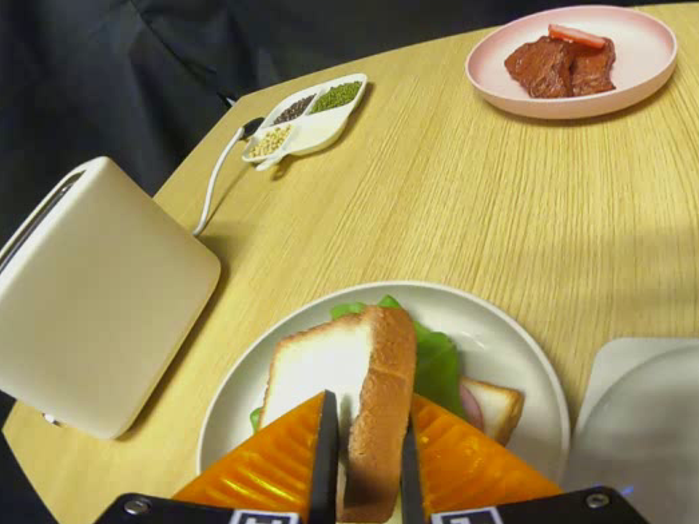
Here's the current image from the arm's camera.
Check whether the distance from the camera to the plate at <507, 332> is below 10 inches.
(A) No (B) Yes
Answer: (B) Yes
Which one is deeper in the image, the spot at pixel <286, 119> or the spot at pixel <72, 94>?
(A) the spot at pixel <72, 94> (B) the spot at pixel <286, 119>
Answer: (A) the spot at pixel <72, 94>
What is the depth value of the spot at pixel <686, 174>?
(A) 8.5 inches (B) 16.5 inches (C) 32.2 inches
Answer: (A) 8.5 inches
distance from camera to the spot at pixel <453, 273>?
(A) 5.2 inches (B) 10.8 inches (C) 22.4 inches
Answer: (B) 10.8 inches
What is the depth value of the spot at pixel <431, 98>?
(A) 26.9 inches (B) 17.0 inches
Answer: (B) 17.0 inches
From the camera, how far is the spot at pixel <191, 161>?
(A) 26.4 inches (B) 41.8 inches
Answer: (A) 26.4 inches
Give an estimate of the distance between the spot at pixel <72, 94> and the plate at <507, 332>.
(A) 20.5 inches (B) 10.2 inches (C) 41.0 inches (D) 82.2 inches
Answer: (C) 41.0 inches
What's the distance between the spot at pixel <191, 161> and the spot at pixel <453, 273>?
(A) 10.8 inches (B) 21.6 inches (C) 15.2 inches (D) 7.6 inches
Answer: (B) 21.6 inches
